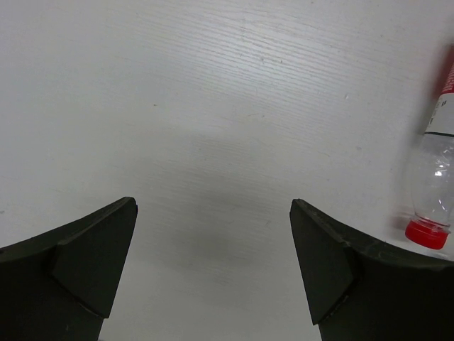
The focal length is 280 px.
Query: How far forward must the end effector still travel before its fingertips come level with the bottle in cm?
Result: Roughly 8.6 centimetres.
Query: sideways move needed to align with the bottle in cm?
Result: I'd say 20.5 centimetres right.
